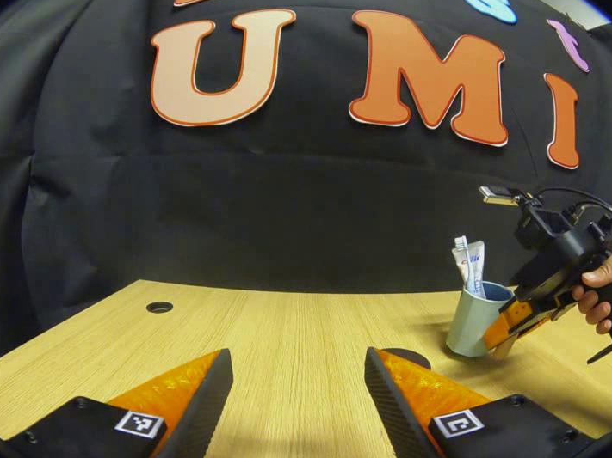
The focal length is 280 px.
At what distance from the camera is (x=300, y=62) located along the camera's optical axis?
458 millimetres

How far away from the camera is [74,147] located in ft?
1.45

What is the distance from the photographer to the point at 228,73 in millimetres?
461

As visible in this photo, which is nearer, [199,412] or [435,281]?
[199,412]

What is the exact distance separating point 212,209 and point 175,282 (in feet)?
0.77

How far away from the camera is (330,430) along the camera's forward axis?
22.1 centimetres

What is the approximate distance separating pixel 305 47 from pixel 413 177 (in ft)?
1.26

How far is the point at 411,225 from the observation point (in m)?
0.58

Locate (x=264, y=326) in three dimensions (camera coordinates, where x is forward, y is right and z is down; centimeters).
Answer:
(45.8, -7.3, 19.6)

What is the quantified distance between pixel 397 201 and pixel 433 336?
0.32 metres

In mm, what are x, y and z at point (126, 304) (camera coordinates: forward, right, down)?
(480, -384, 182)

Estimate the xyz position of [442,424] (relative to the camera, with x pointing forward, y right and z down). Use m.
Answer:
(0.059, 0.045, 0.071)

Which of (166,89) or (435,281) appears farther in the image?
(435,281)

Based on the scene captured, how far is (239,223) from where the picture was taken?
563 millimetres

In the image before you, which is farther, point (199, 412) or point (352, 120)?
point (352, 120)

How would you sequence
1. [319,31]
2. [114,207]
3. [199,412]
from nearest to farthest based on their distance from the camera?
[199,412] → [319,31] → [114,207]

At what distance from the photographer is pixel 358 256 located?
0.60 meters

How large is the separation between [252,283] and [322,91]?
0.49 meters

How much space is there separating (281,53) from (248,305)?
59.7cm

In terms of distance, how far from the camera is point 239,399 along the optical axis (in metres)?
0.27

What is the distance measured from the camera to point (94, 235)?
534mm

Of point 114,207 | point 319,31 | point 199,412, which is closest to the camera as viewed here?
point 199,412

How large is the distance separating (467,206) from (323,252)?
0.36m
